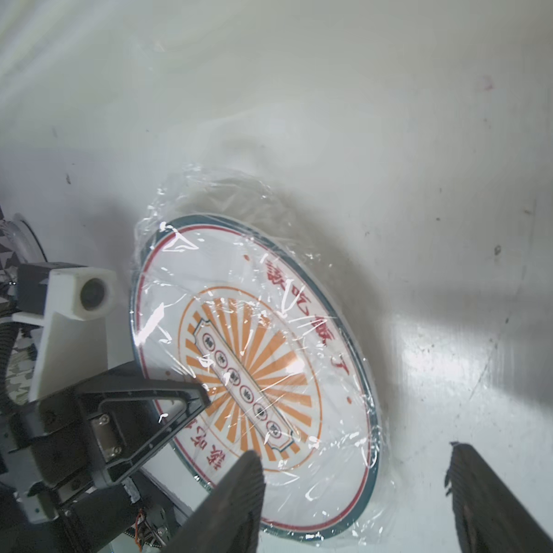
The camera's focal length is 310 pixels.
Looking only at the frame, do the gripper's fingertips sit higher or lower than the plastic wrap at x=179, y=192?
Lower
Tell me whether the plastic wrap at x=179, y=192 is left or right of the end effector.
Left
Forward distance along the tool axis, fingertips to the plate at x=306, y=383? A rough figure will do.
6 cm
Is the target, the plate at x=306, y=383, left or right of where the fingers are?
Left
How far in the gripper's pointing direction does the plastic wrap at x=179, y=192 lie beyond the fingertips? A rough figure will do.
13 cm
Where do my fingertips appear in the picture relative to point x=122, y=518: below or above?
Above
